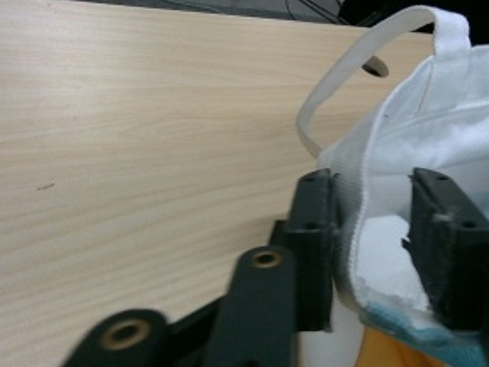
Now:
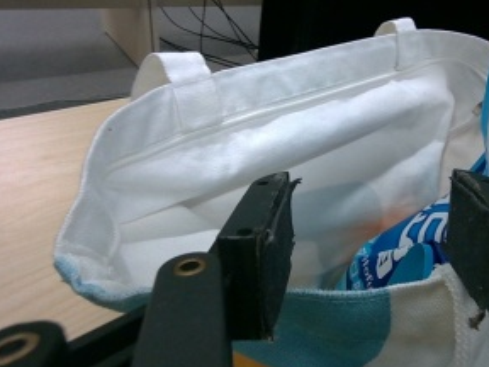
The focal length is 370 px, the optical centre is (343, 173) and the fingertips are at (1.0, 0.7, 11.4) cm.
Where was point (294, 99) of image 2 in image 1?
out of view
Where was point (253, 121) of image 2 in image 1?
[472, 112]
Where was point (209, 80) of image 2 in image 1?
[466, 58]
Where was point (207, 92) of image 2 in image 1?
[458, 73]
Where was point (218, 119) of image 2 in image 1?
[450, 106]
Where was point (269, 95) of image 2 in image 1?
out of view
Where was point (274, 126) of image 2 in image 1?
[487, 123]
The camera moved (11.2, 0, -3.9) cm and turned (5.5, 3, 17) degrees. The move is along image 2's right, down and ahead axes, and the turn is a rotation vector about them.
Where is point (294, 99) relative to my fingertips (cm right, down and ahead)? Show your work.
Same point in image 1: out of view, so can't triangulate
Estimated depth ~ 25.6 cm
Right of the camera = (x - centre x) * depth / focal length = (294 - 343) * 25.6 / 370 = -3.4 cm
Down from the camera = (y - centre y) * depth / focal length = (99 - 173) * 25.6 / 370 = -5.1 cm
From the fingertips = (right, down, depth) - fingertips = (-3.4, -5.1, 25.6) - (1.0, 0.7, 11.4) = (-4.4, -5.8, 14.2) cm
Between the fingers? no
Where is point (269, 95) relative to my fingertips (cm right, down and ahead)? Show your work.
Same point in image 1: out of view, so can't triangulate
Estimated depth ~ 24.4 cm
Right of the camera = (x - centre x) * depth / focal length = (269 - 343) * 24.4 / 370 = -4.9 cm
Down from the camera = (y - centre y) * depth / focal length = (95 - 173) * 24.4 / 370 = -5.1 cm
From the fingertips = (right, down, depth) - fingertips = (-4.9, -5.1, 24.4) - (1.0, 0.7, 11.4) = (-5.9, -5.8, 13.0) cm
Between the fingers? no
